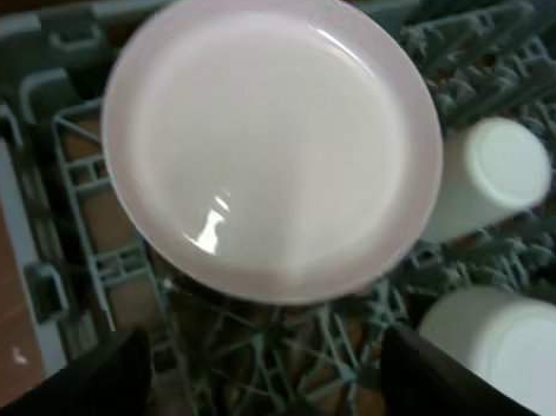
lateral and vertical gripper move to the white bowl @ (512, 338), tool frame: right: 14.2 centimeters, down: 9.1 centimeters
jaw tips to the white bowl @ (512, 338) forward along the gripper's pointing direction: 9.5 centimeters
